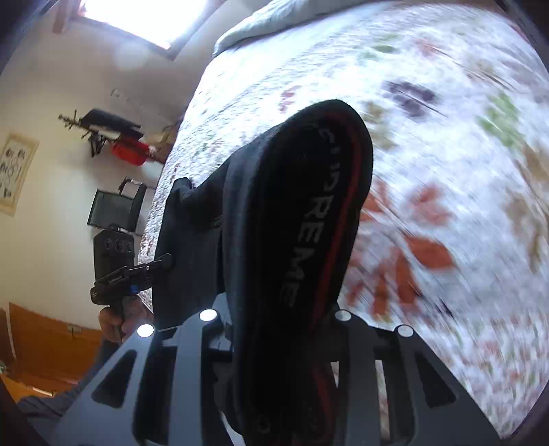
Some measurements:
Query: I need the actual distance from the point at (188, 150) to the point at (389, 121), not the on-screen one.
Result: Around 81.5 cm.
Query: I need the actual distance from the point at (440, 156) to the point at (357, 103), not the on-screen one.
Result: Around 17.5 cm.
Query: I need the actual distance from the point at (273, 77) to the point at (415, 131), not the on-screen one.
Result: Around 51.5 cm.
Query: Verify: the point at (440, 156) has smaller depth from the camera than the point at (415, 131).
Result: yes
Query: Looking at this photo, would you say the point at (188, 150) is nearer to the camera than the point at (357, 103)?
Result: no
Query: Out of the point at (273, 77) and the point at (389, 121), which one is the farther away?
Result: the point at (273, 77)
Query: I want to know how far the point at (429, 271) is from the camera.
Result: I'd say 17.1 cm.
